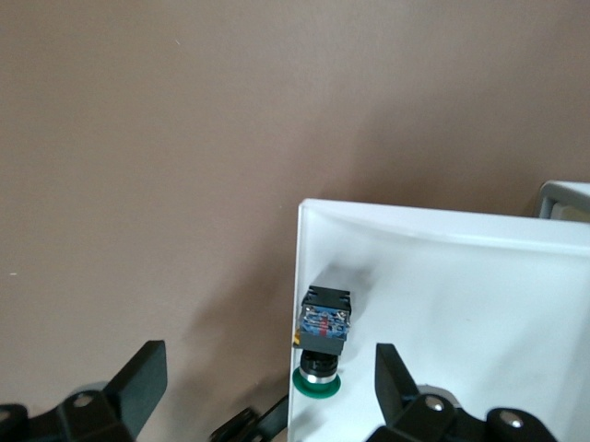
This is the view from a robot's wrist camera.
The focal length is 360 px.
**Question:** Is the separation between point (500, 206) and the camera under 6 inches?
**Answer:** no

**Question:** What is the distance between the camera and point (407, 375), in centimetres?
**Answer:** 12.1 centimetres

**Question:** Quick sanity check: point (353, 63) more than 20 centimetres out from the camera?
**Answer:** yes

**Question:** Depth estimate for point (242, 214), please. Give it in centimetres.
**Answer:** 34.5 centimetres

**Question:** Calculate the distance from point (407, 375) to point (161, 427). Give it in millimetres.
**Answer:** 447 millimetres

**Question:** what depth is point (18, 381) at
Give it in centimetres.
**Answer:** 46.0 centimetres

